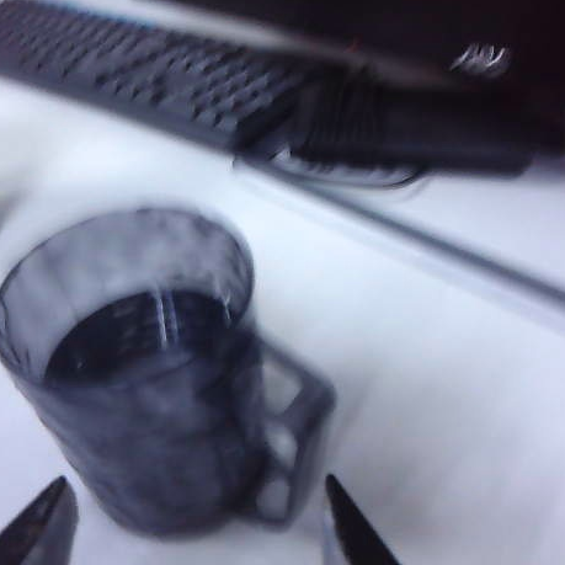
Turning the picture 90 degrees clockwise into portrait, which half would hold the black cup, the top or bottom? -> Top
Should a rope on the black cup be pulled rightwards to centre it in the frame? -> Yes
